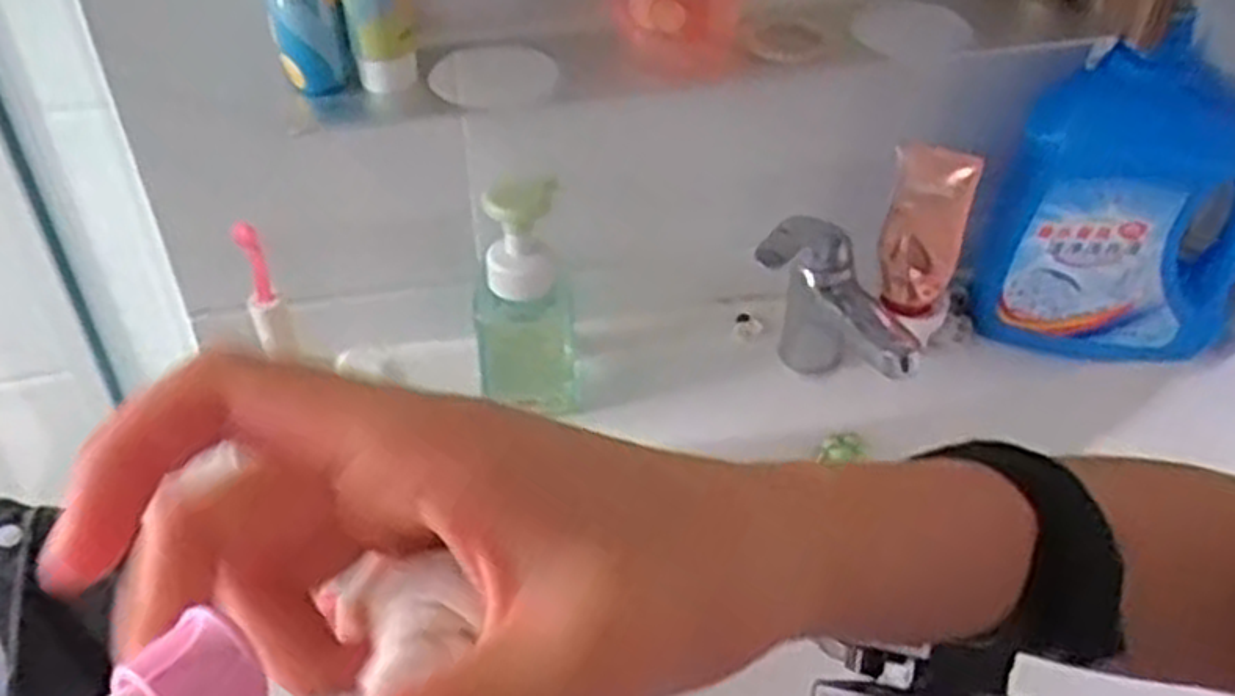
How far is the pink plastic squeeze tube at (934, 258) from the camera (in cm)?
81.8
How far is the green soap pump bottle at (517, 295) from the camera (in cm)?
76.9
